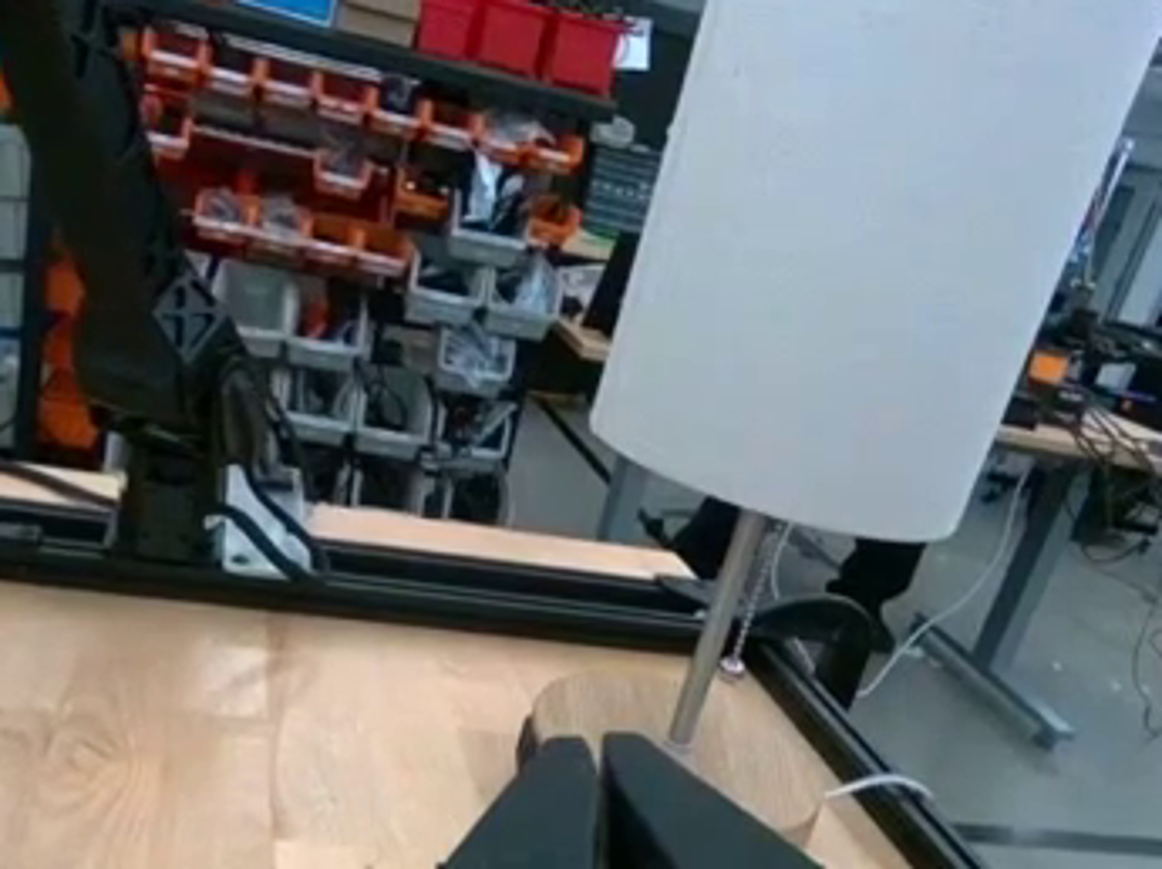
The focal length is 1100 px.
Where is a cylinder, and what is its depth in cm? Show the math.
Position in the image: (877, 230)
Endpoints: (669, 147), (1056, 276)
Size in the image = sqrt((1056 - 669)^2 + (276 - 147)^2) = 408 px
Real size: about 14.3 cm
Depth = focal length * real size / size in the image = 1100 * 14.3 / 408 = 38.6 cm
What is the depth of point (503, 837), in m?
0.081
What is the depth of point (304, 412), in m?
2.190
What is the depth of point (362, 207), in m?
2.080
